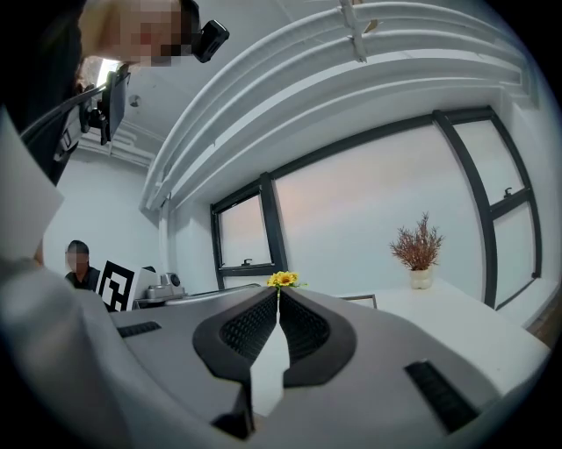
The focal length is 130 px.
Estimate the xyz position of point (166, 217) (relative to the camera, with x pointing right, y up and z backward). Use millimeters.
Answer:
(-1673, 94, -1581)

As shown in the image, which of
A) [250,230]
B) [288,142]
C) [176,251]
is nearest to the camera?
[288,142]

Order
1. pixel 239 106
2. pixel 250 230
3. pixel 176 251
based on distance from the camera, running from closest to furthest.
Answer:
pixel 239 106
pixel 250 230
pixel 176 251

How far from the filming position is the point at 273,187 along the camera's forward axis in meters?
1.21

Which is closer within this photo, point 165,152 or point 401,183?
point 401,183

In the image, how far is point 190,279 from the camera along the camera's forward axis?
1.42 meters

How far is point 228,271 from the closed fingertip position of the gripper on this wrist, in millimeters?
1575

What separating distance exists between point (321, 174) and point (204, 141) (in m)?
1.05

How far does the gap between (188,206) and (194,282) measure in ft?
3.05

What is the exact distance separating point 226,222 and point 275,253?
2.620 feet

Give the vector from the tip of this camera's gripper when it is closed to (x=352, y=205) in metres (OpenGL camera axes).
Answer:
(0.525, 0.184, -0.792)

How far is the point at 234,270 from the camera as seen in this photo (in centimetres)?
140.4

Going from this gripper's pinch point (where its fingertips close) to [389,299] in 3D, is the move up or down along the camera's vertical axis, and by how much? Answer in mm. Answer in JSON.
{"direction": "down", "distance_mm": 248}

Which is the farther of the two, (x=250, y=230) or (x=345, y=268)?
(x=250, y=230)

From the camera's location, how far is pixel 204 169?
3.971 feet

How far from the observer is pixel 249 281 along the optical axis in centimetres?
130.5

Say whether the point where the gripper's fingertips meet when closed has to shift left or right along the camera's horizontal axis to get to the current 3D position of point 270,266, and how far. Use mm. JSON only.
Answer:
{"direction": "left", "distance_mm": 86}

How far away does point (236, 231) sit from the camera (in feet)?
4.72

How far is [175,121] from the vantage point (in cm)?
69.7

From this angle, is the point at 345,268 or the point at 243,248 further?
the point at 243,248

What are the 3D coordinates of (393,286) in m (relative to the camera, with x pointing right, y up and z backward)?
(0.792, -0.444, -0.721)

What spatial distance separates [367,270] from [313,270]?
0.42 meters

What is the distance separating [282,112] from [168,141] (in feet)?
3.15

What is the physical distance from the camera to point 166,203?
160.1 cm

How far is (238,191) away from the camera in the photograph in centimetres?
141.3

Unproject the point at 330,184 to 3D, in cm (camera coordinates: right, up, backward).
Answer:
(38.4, 30.5, -98.2)

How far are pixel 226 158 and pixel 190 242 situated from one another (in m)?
1.02
